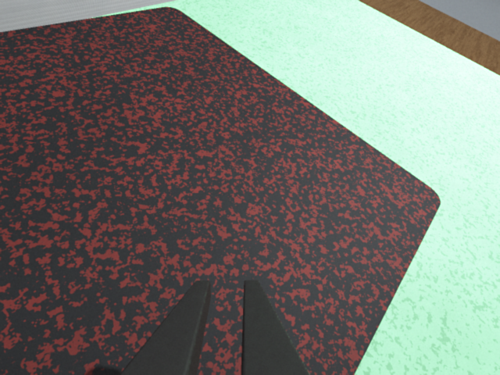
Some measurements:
Operator: Is pixel <208, 206> within 3cm of the gripper's line of approach?
Robot: yes
Operator: Gripper frame: pixel <412, 320>'s up/down offset from the tool axis, in cm?
Robot: down by 5.5cm
Operator: In this image, is pixel <125, 241> less than 12cm from the tips of the fingers?
Robot: yes
Operator: L/R offset to pixel <412, 320> from the tips, in cm?
Robot: right by 10.9cm
Operator: how much further forward from the jaw tips to pixel <412, 320>
[cm]
Robot: ~4.9cm
